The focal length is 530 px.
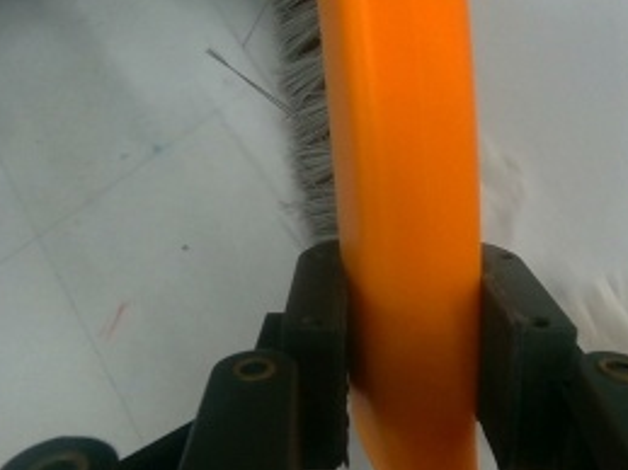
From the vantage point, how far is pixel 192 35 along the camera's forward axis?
0.18 meters

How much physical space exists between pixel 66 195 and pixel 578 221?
16.0 centimetres

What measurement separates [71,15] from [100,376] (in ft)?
0.41

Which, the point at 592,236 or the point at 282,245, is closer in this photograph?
the point at 592,236

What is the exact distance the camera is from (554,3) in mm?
156

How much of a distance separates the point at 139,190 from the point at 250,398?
0.411 feet

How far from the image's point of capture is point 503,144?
151 millimetres

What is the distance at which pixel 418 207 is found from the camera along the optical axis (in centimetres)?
8.4

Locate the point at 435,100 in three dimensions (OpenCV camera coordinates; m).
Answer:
(0.019, -0.021, 0.082)

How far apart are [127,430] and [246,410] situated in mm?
114

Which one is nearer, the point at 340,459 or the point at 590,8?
the point at 340,459

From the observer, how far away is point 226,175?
6.68 inches

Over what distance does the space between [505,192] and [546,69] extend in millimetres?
40

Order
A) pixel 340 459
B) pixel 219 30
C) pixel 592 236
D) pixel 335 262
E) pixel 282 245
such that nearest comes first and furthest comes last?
pixel 340 459, pixel 335 262, pixel 592 236, pixel 282 245, pixel 219 30

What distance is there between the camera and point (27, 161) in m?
0.19

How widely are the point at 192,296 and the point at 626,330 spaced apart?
124 millimetres

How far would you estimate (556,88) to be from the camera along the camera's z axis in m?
0.15

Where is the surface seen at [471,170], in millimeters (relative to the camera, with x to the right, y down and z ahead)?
(26, -10, 85)

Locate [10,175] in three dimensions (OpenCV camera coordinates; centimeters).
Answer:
(-10.2, -2.0, 18.8)

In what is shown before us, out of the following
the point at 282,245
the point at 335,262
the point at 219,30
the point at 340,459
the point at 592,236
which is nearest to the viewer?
the point at 340,459

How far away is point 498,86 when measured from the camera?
0.508 ft

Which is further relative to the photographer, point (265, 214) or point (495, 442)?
point (265, 214)

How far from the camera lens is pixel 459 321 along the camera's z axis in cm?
8.6
